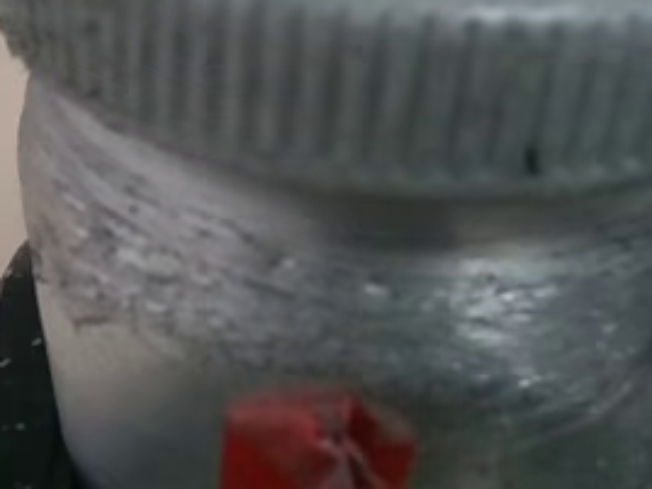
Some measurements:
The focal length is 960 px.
The distance between the lens and pixel <249, 266> is 5.4 cm.
The z-distance from the camera to pixel <385, 49> is 5.2 cm.
The distance from the camera to pixel <628, 66> is 5.4 cm.
